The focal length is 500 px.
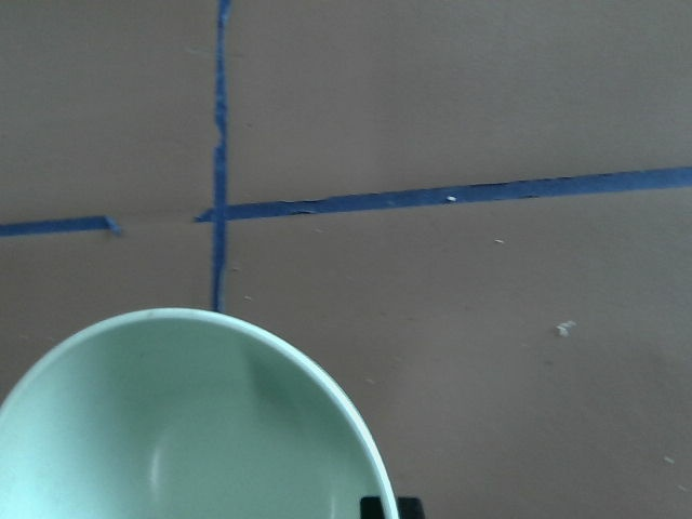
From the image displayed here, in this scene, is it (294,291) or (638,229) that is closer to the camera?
(638,229)

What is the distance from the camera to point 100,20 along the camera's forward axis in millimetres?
380

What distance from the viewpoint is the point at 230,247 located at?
12.83 inches

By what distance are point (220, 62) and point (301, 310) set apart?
18.1cm

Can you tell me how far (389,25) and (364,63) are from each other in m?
0.028

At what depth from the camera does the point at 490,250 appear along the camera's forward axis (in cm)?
27.9

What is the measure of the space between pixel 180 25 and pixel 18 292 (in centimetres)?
23.1

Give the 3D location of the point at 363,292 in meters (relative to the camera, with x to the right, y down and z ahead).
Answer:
(0.010, 0.021, 0.297)

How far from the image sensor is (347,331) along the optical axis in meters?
0.298

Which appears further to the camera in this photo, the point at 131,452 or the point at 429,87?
the point at 429,87

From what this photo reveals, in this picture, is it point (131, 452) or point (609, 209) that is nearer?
point (131, 452)

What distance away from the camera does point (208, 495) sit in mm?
192

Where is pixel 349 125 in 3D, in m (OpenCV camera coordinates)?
(0.002, -0.082, 0.312)

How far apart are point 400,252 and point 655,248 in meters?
0.133

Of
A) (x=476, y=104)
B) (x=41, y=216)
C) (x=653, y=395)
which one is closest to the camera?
(x=653, y=395)

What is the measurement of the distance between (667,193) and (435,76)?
0.466 ft

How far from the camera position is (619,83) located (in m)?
0.270

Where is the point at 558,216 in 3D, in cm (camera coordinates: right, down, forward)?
(11.5, -2.2, 27.1)

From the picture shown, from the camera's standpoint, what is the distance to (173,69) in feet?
1.162

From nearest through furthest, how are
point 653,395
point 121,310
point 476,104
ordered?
point 653,395
point 476,104
point 121,310

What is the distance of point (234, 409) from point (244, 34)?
25.9 centimetres

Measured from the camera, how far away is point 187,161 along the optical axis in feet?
1.124

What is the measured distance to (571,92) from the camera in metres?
0.276
